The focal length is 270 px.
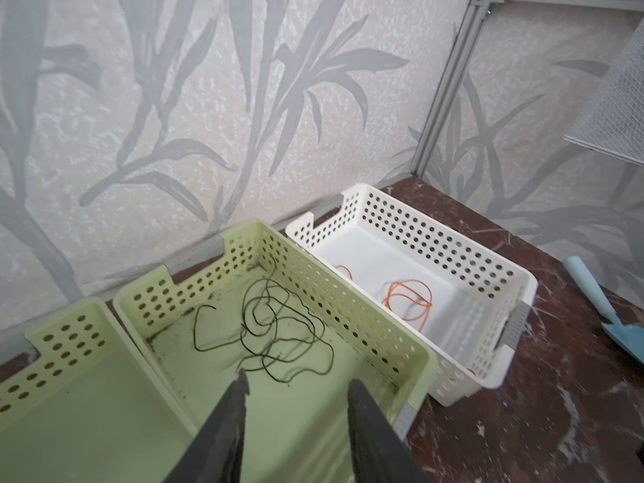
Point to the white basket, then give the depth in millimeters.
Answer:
(455,250), 462 millimeters

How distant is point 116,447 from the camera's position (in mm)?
248

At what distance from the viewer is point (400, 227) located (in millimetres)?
503

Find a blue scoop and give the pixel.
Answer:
(622, 335)

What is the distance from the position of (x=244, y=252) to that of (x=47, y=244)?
0.25 metres

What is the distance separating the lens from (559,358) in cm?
41.2

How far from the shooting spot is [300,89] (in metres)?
0.44

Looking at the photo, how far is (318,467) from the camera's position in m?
0.27

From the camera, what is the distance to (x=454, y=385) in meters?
0.30

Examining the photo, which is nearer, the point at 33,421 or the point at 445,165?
the point at 33,421

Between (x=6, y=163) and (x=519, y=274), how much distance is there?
2.084ft

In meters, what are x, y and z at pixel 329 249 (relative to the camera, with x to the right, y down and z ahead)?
(0.010, 0.014, 0.490)

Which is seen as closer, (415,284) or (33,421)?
(33,421)

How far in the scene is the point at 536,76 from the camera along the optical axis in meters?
0.57

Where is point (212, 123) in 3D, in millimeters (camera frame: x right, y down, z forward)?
(-158, -158, 373)

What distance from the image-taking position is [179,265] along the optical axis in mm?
323

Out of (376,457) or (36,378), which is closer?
(376,457)

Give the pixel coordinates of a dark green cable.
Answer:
(271, 330)

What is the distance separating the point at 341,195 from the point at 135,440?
409 mm

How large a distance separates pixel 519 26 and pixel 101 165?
2.498 feet
